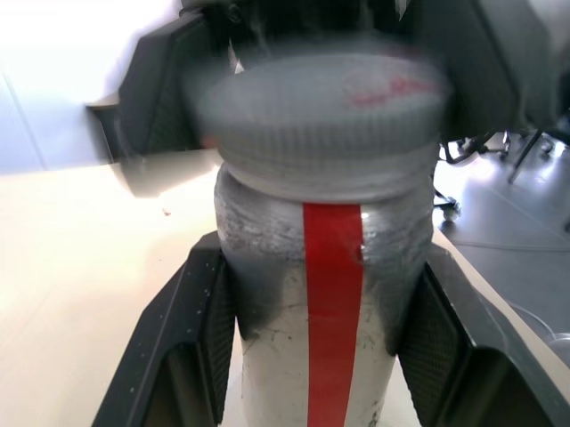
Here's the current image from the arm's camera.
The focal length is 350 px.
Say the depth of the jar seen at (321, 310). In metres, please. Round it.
Roughly 0.06 m.

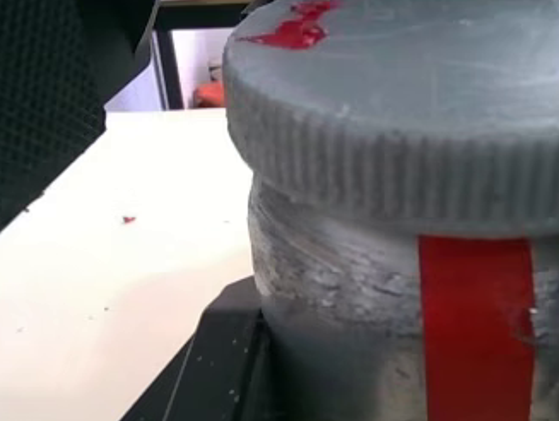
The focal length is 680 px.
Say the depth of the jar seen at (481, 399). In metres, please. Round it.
Roughly 0.06 m.

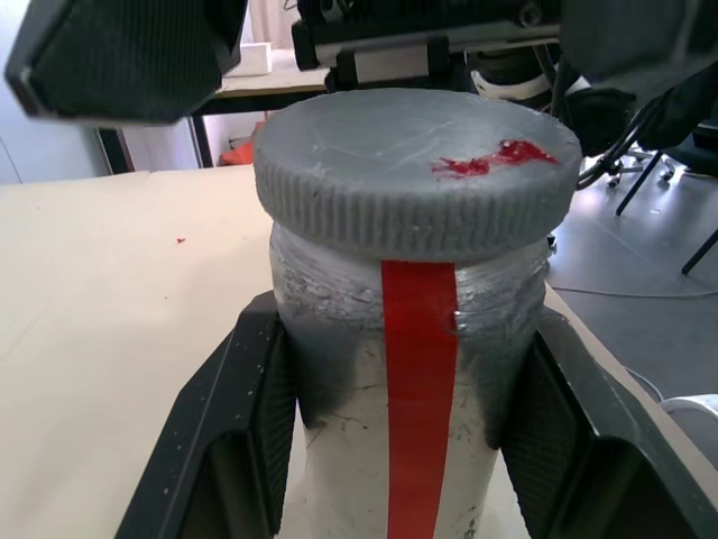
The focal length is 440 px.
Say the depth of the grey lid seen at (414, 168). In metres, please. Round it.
Roughly 0.06 m.

